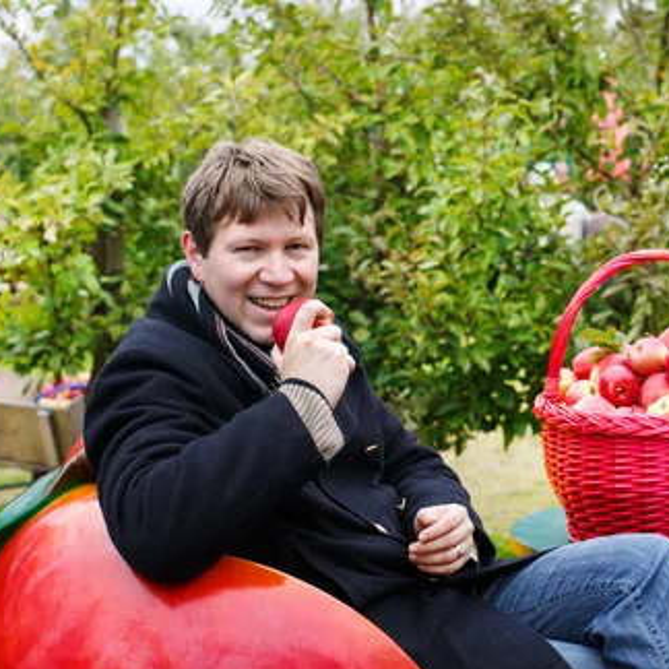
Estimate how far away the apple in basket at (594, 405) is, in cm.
296.1
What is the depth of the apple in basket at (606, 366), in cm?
308.9
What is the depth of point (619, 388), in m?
3.020
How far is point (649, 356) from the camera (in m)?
3.059
